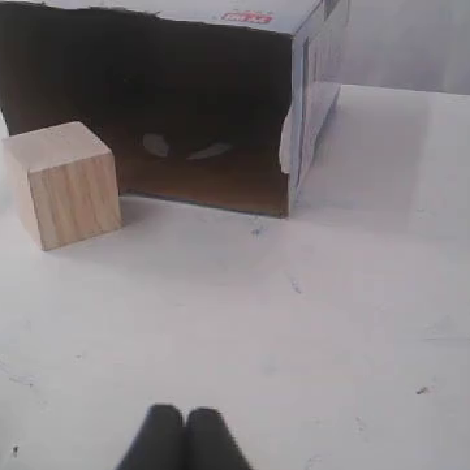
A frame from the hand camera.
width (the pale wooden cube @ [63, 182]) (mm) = 72
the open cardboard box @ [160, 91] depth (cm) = 44.6
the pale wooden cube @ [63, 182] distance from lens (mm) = 423
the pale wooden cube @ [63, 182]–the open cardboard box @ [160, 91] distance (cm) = 9.5
